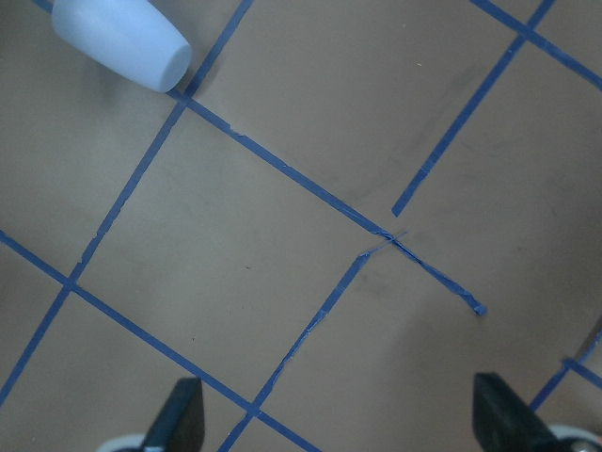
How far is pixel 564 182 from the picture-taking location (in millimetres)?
428

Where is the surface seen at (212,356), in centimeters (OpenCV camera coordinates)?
(-9.8, 13.9, 47.3)

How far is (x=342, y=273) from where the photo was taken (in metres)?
0.45

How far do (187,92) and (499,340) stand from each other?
1.341 feet

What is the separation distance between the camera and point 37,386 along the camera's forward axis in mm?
491

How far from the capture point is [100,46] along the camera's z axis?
39.0cm

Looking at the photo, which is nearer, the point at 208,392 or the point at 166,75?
the point at 166,75

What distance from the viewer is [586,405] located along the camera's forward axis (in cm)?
44.8

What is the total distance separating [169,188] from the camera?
1.505 ft

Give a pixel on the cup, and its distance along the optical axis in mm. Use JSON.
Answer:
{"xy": [122, 42], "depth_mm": 387}

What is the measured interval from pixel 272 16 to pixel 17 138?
0.30 metres

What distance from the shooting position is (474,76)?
42.5cm

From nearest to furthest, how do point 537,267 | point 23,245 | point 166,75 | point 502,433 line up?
1. point 502,433
2. point 166,75
3. point 537,267
4. point 23,245

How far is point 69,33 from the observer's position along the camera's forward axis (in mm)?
387

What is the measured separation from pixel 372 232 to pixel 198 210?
18.4 centimetres

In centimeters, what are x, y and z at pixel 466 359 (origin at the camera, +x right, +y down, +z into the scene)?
(17.0, 13.7, 45.3)

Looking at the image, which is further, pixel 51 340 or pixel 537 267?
pixel 51 340

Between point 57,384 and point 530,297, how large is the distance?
1.705 feet
